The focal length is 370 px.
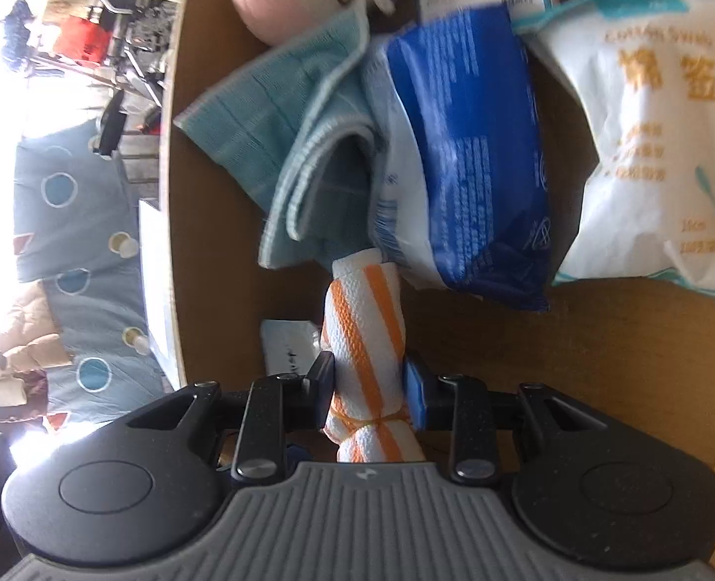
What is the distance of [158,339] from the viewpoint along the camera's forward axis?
1.150 metres

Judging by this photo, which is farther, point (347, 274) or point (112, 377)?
point (112, 377)

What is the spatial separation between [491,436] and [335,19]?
0.194 metres

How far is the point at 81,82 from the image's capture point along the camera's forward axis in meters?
1.597

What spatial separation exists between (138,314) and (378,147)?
258.9cm

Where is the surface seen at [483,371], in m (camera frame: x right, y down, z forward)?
(0.067, 0.043, 0.185)

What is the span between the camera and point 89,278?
1.943m

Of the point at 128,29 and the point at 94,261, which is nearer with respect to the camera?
the point at 128,29

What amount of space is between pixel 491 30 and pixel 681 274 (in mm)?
112

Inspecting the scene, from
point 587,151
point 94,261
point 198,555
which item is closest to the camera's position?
point 198,555

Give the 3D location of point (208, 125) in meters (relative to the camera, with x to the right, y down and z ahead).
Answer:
(-0.087, -0.094, 0.185)

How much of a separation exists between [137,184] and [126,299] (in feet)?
2.543

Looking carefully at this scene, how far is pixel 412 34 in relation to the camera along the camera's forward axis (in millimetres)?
129

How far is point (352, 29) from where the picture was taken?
155 mm

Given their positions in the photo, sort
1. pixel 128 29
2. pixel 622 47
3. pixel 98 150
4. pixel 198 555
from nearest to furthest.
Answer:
pixel 198 555 → pixel 622 47 → pixel 128 29 → pixel 98 150

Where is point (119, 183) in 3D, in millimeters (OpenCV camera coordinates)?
(-1543, -674, 1948)

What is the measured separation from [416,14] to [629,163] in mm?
139

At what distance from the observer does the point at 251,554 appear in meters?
0.039

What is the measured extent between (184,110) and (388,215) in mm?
144

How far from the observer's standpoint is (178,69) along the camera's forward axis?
178 mm

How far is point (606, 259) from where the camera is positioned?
10.0 centimetres

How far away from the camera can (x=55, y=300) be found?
1.776 metres
